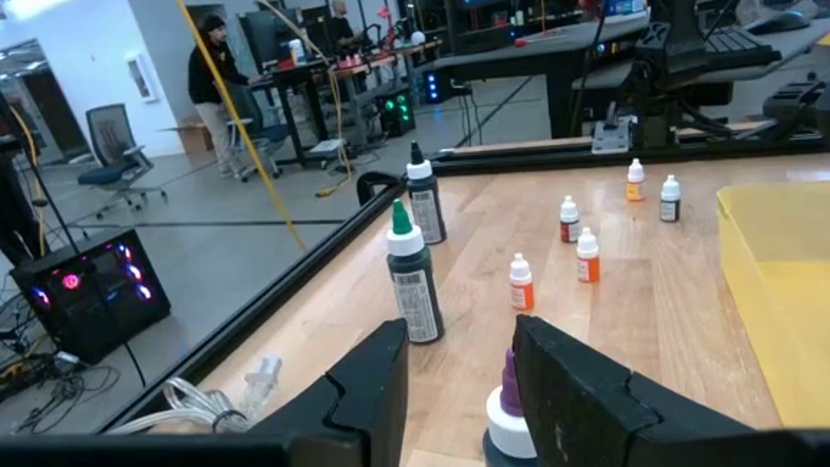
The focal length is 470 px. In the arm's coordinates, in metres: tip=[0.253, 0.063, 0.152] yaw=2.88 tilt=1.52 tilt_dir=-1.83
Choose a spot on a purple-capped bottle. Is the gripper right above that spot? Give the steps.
Purple-capped bottle: pixel (504, 417)
Where the gripper would land: below the picture
Gap right in the picture ≈ 0.014 m
Gap up in the picture ≈ 0.073 m
Picture right, in the arm's axes = (cos(yaw), sin(yaw)) = (cos(2.88), sin(2.88)) = (-0.966, 0.259)
Picture up, in the arm's axes = (-sin(yaw), cos(yaw)) = (-0.259, -0.966)
Move = gap right × picture right + gap up × picture up = 0.014 × (-0.966, 0.259) + 0.073 × (-0.259, -0.966) = (-0.032, -0.067) m
Goal = tip + move = (0.253, 0.063) + (-0.032, -0.067) = (0.221, -0.004) m
Length of the move = √((-0.032)² + (-0.067)²) = 0.074 m
Lined up (within 0.02 m)? 0.074 ≥ 0.02, so no
